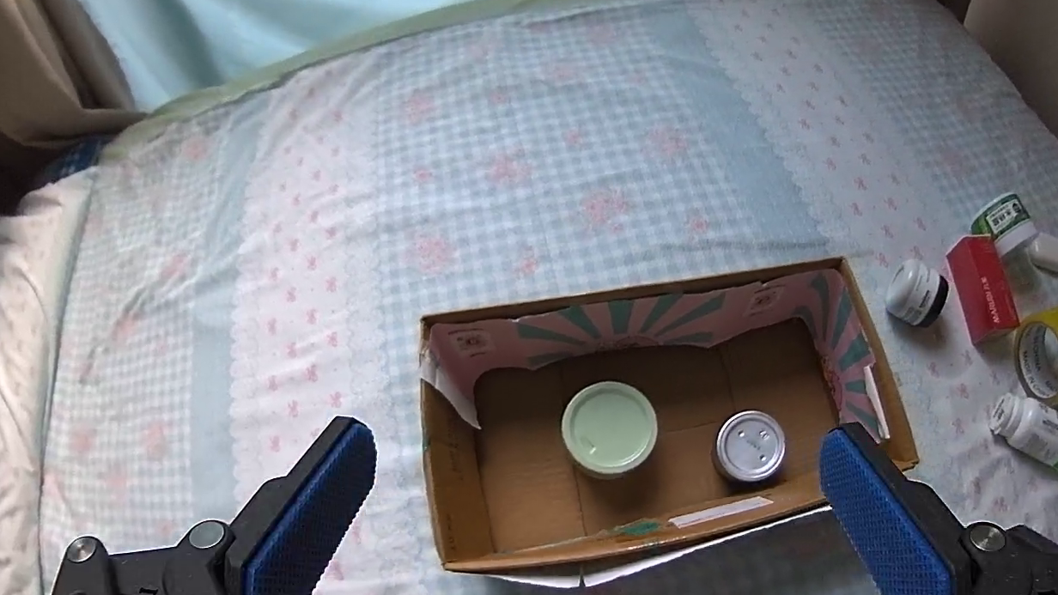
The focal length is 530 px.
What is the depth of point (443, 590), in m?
0.344
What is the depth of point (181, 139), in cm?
58.2
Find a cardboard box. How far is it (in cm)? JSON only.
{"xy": [716, 347], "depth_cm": 43.4}
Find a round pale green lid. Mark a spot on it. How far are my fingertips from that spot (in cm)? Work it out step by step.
Where the fingertips would meet: pixel (599, 411), depth ≈ 13.1 cm
Round pale green lid: pixel (611, 421), depth ≈ 37.2 cm
Forward = object depth - fingertip depth = 37.2 - 13.1 = 24.1 cm
Right of the fingertips ≈ 0.8 cm
Down from the fingertips ≈ 7.2 cm
Total distance = sqrt(forward^2 + right^2 + down^2) = sqrt(24.1^2 + 0.8^2 + 7.2^2) = 25.2 cm
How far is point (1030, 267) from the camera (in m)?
0.462
